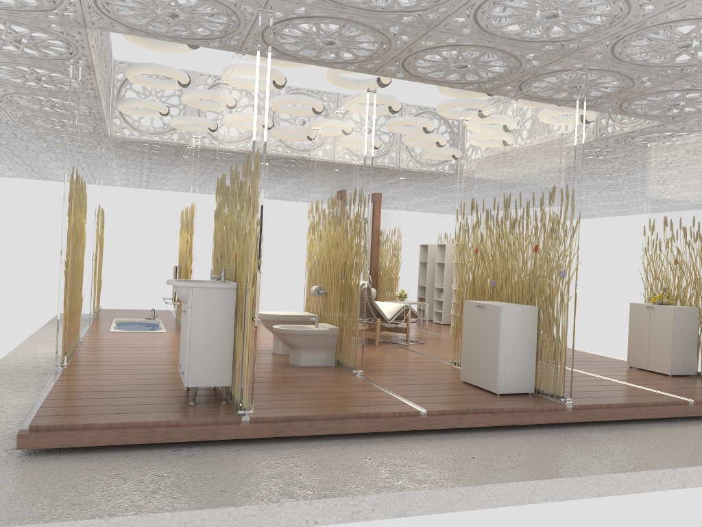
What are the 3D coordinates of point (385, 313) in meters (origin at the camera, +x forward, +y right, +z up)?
(8.14, 0.46, -0.67)

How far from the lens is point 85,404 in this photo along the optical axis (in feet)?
13.0

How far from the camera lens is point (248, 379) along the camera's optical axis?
391 centimetres

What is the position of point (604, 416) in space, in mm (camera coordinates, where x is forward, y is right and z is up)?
(4739, 1980, -1194)

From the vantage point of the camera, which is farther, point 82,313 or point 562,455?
point 82,313

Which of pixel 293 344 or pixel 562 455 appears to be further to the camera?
pixel 293 344

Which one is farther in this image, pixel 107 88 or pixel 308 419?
pixel 107 88

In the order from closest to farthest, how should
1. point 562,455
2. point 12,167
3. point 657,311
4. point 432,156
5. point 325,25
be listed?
1. point 562,455
2. point 325,25
3. point 657,311
4. point 432,156
5. point 12,167

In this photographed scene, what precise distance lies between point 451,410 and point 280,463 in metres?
1.41

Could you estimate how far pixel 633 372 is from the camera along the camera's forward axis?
6456 mm

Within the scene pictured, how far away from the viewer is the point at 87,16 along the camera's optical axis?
4.66 m

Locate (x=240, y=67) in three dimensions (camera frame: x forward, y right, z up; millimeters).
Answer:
(4463, -813, 1437)

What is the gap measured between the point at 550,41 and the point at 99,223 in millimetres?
7088

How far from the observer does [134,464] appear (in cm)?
335

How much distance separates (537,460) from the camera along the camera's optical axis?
380 cm

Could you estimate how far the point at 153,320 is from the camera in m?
9.33

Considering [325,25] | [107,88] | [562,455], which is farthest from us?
[107,88]

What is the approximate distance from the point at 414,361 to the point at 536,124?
2.73 metres

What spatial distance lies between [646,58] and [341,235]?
3.06 m

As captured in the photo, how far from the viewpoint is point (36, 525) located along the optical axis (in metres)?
2.57

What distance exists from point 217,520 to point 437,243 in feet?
29.3

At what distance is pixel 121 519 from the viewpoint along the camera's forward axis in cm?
268

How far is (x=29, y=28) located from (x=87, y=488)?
3849mm
